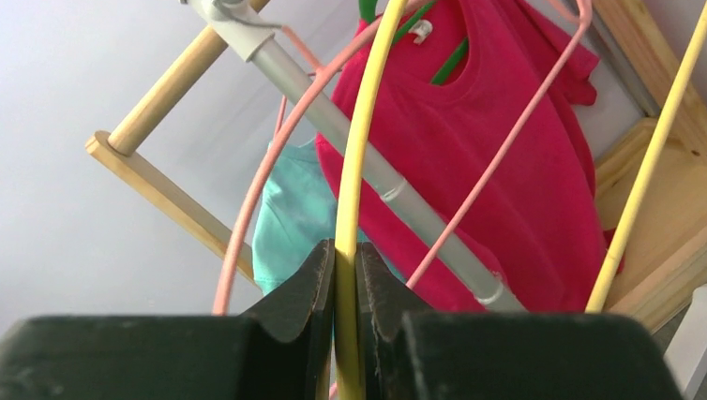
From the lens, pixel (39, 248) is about 57.0 centimetres away.
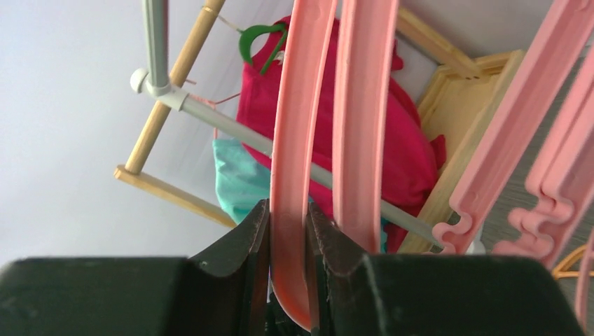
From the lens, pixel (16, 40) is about 57.9 centimetres away.
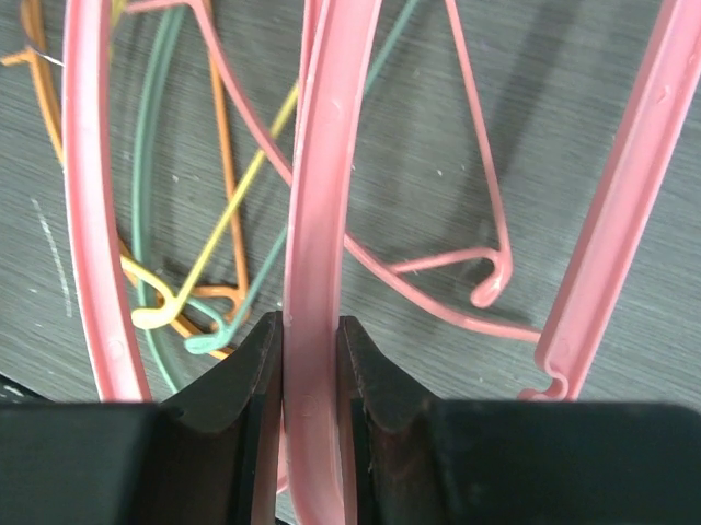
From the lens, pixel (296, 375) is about 11.9 centimetres away.
